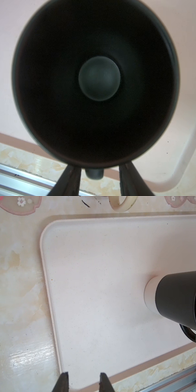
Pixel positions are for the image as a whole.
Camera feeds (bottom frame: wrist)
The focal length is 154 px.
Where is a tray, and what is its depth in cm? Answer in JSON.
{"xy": [93, 276], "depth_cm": 25.9}
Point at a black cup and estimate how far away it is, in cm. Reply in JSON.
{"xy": [183, 297], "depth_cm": 21.0}
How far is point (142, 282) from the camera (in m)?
0.295
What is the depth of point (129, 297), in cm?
28.7
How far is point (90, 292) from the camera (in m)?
0.260
